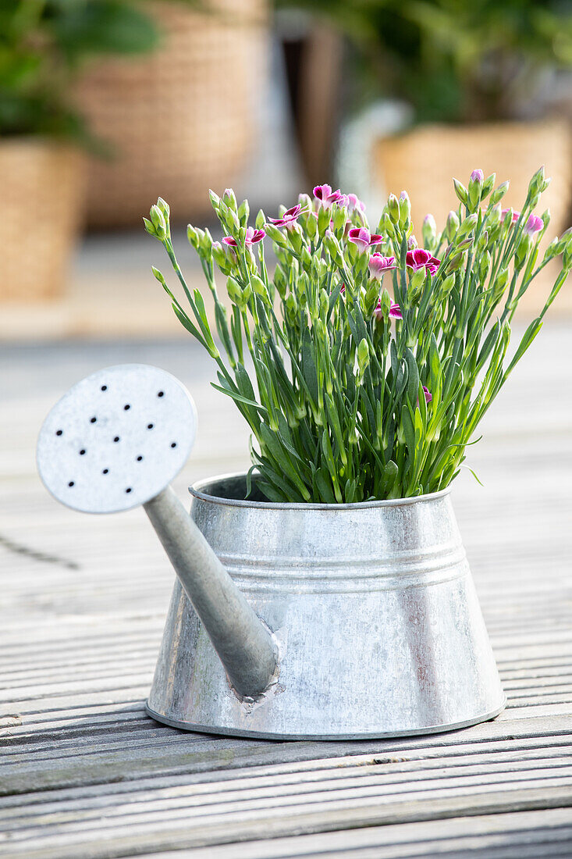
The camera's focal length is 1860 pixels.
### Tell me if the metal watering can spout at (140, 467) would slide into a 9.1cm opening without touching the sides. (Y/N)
Y.

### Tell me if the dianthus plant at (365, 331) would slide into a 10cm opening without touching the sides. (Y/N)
N.

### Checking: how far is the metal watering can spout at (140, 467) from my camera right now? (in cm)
About 89.2cm from the camera.

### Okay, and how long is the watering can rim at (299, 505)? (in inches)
It measures roughly 5.3in.

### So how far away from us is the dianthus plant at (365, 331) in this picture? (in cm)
It's 96.6cm away.

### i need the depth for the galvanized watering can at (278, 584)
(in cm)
It's roughly 97.0cm from the lens.

